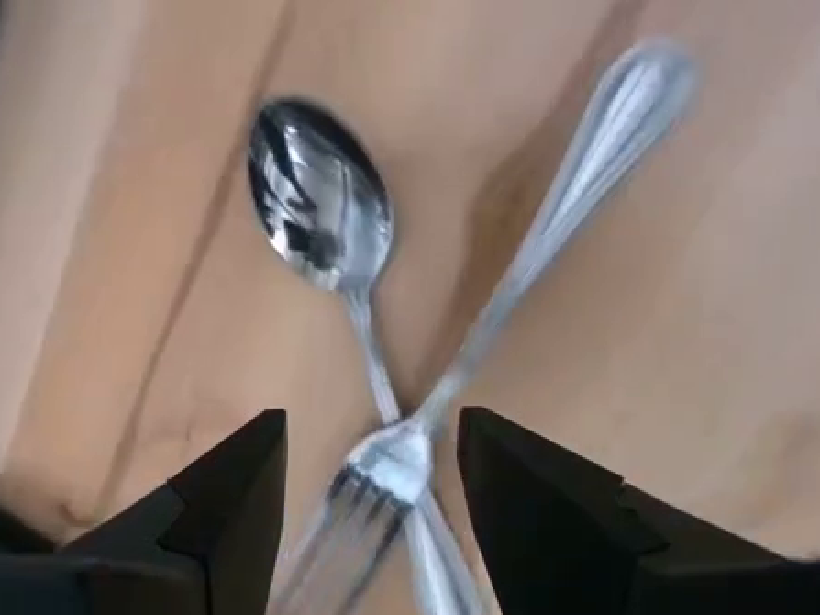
With a barrier placed midway between the spoon at (320, 191) and the thin silver handle at (641, 98), which side of it in the image, left or right, would the arm reach to grab the thin silver handle at (641, 98)?
right
If we want the spoon at (320, 191) and the thin silver handle at (641, 98) less likely to touch, which way should the thin silver handle at (641, 98) be nudged sideways in the picture, right or left?
right
